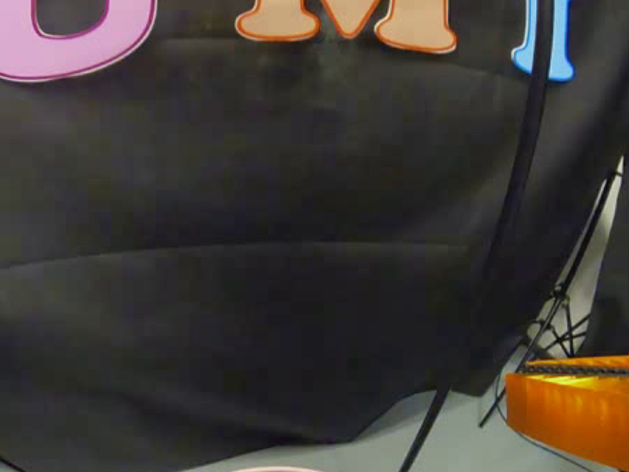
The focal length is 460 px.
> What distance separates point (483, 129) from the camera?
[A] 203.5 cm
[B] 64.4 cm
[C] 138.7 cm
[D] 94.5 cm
B
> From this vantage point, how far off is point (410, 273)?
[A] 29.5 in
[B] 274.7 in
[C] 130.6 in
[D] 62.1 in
A
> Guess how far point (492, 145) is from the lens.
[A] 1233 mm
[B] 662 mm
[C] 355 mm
B
